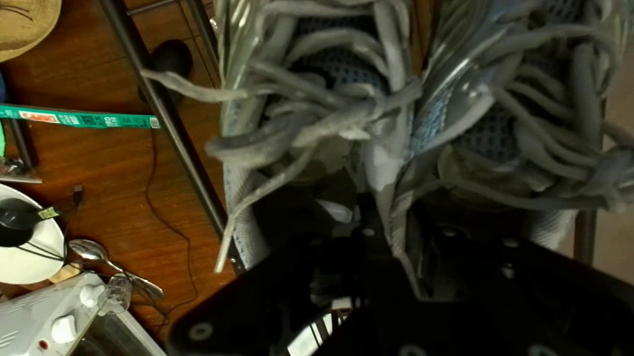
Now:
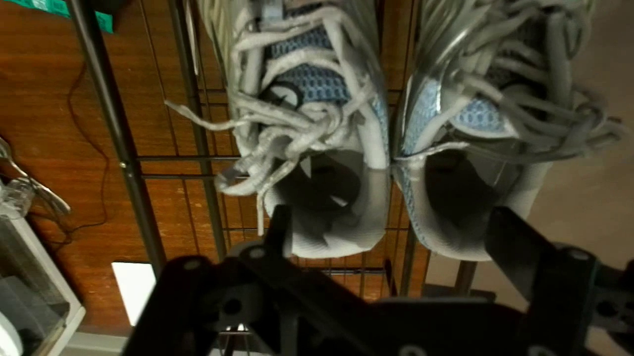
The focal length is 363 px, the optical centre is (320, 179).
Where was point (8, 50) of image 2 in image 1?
[90, 166]
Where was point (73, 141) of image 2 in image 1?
[155, 230]
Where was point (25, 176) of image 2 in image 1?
[120, 271]
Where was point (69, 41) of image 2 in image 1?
[139, 146]
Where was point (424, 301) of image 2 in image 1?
on the gripper
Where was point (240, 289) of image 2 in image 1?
on the gripper
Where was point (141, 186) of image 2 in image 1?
hidden
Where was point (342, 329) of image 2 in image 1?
on the gripper
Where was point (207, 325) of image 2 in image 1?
on the gripper
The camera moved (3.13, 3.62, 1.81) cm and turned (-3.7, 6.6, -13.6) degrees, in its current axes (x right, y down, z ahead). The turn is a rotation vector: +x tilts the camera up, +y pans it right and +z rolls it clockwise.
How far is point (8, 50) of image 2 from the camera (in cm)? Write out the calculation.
In image 1: (90, 166)
Lens distortion: small
With the camera's turn undone = (90, 166) rotated by (3.7, -6.6, 13.6) degrees = (38, 76)
Disparity in x = 38 - 8 = 30 px
Pixels from centre = 38 - 320 = -282 px
Depth = (focal length × move right - pixels from centre × move ahead) / disparity = (363 × 3.13 - (-282) × 1.81) / 30 = (1136.19 - (-510.42)) / 30 = 1646.61 / 30 = 54.9 cm
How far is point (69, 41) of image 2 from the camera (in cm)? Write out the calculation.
In image 1: (139, 146)
Lens distortion: small
With the camera's turn undone = (139, 146) rotated by (3.7, -6.6, 13.6) degrees = (98, 69)
Disparity in x = 98 - 69 = 29 px
Pixels from centre = 98 - 320 = -222 px
Depth = (focal length × move right - pixels from centre × move ahead) / disparity = (363 × 3.13 - (-222) × 1.81) / 29 = (1136.19 - (-401.82)) / 29 = 1538.01 / 29 = 53.0 cm
